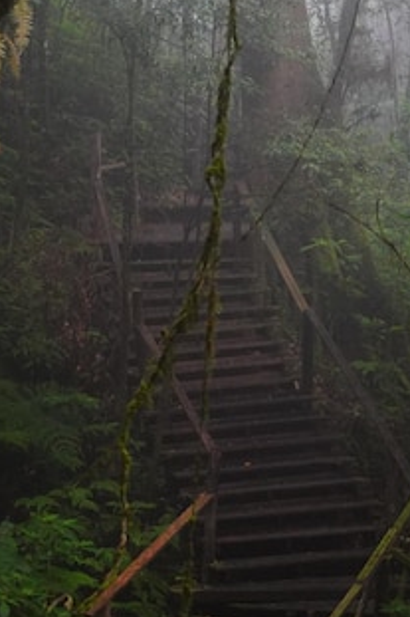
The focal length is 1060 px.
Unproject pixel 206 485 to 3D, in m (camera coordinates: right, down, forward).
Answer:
(0.02, 1.69, 10.13)

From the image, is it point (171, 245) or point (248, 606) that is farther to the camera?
point (171, 245)

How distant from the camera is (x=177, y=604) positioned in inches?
374

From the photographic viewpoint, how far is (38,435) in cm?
1036

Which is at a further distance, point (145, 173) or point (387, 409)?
point (145, 173)

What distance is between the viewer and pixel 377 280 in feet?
48.2

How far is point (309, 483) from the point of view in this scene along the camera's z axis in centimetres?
1085

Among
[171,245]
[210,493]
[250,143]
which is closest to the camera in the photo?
[210,493]

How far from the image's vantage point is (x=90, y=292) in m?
13.1

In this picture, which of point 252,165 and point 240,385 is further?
point 252,165

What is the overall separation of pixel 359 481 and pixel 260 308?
369 cm

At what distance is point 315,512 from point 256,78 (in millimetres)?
9427

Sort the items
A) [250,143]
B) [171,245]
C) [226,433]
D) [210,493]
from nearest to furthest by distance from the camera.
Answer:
[210,493] < [226,433] < [171,245] < [250,143]

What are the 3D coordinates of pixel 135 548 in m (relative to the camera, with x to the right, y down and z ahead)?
(-0.62, 2.15, 9.46)

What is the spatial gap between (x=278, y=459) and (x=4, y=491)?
3119 mm

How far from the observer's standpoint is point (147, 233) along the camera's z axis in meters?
14.8

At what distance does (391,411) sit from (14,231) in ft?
17.1

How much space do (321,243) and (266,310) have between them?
1865mm

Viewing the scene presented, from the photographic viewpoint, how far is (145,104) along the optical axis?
57.1ft

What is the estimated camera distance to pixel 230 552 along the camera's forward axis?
10.1 meters

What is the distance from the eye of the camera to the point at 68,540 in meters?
8.94

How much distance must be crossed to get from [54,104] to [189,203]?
8.74 ft

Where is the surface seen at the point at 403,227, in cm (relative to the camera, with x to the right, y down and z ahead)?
(309, -126, 1660)
